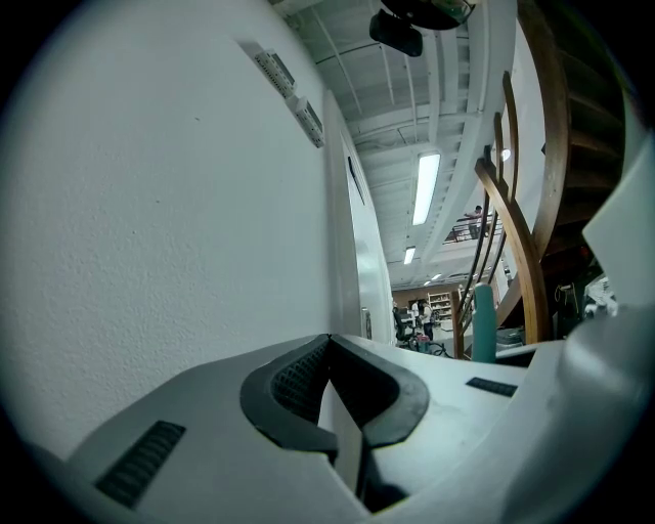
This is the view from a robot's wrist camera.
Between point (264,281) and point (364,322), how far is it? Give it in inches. ~13.3 in.
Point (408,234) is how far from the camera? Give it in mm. ~3270 mm.
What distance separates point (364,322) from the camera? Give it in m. ~0.381 m.
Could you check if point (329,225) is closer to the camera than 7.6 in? No.
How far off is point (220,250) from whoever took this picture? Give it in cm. ~8.2 cm.
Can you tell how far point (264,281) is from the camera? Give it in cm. ~11.2 cm.
